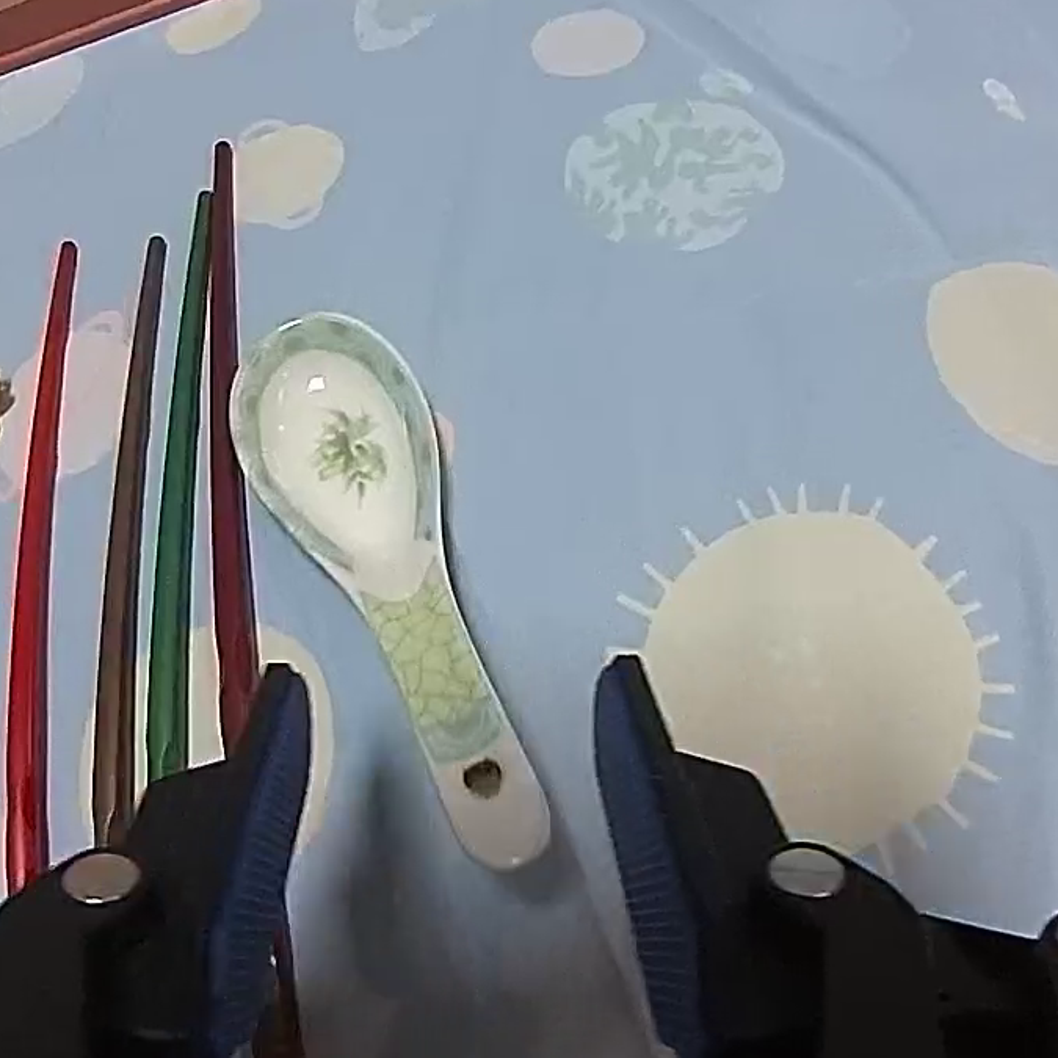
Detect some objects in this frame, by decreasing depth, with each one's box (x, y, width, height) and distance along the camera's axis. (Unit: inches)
white ceramic spoon: [232, 315, 318, 555], 7.2 in
red chopstick: [5, 241, 72, 652], 7.0 in
brown chopstick: [92, 235, 76, 611], 6.7 in

